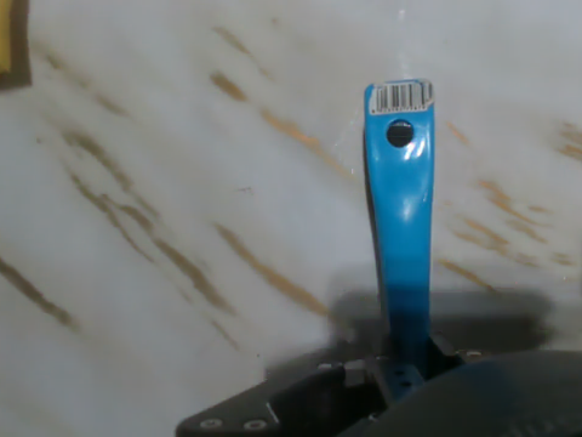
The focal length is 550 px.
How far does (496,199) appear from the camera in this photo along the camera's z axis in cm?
24.1

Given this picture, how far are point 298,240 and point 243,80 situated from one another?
80 mm

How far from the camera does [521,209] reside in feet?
0.784

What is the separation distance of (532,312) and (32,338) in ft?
0.771

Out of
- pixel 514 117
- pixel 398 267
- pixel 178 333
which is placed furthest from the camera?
pixel 178 333

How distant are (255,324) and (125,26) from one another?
15.6 centimetres

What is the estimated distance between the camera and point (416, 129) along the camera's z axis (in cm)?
18.3

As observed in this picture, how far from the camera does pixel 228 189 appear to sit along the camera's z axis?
0.259 meters

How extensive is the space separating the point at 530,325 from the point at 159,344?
0.170 metres

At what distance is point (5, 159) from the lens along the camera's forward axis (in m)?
0.276

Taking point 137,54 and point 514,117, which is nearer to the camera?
point 514,117

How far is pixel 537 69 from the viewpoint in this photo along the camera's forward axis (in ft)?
0.786

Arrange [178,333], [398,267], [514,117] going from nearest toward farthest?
[398,267], [514,117], [178,333]

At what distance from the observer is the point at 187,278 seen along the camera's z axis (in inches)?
10.28

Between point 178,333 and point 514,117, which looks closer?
point 514,117

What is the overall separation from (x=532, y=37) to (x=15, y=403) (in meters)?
0.297

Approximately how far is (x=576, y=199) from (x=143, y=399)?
218mm

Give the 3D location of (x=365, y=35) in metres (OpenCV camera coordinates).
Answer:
(0.034, -0.084, 0.251)

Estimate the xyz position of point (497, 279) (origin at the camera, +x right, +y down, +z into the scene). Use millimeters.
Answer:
(92, 27, 240)

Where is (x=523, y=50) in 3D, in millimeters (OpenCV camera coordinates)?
(103, -75, 241)

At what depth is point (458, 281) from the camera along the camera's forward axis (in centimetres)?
24.2

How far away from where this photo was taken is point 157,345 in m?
0.263

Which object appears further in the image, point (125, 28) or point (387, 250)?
point (125, 28)
